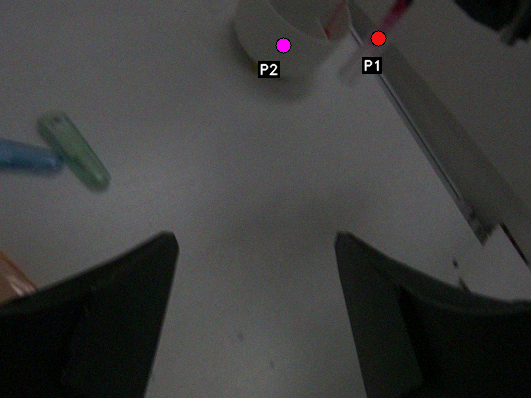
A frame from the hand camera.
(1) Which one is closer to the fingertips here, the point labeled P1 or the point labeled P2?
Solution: The point labeled P1 is closer.
